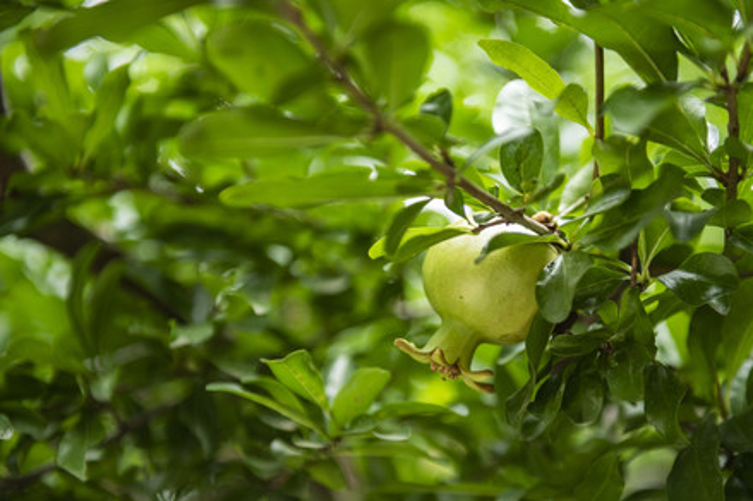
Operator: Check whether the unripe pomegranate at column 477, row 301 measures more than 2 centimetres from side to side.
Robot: yes
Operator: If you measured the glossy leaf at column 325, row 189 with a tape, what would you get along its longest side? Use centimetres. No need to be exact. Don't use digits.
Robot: eight centimetres
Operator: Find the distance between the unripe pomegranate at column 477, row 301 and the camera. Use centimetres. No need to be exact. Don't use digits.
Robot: fifty-four centimetres
